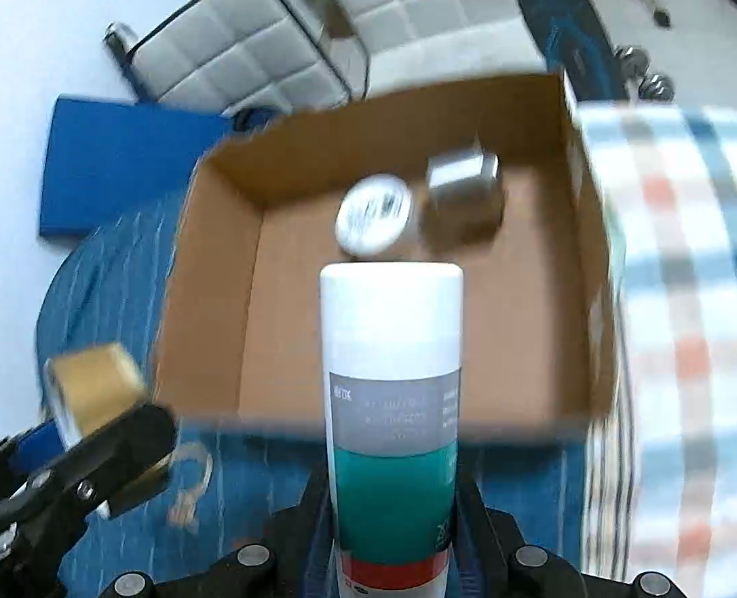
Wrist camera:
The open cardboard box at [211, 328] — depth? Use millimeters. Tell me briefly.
393 millimeters from the camera.

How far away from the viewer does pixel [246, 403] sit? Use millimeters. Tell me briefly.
It's about 381 millimeters away.

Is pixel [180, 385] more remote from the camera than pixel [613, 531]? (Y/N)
Y

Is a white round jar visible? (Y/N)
Y

